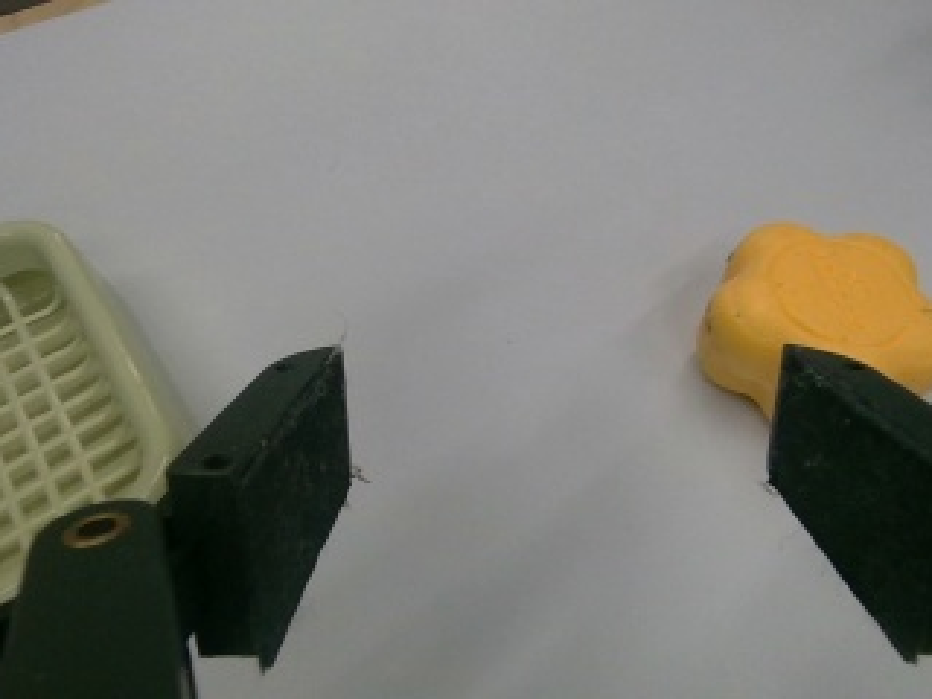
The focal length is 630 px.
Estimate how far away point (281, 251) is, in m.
0.229
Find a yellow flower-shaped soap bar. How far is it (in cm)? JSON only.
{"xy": [819, 289], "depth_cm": 16.9}
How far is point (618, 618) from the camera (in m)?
0.155
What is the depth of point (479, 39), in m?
0.306
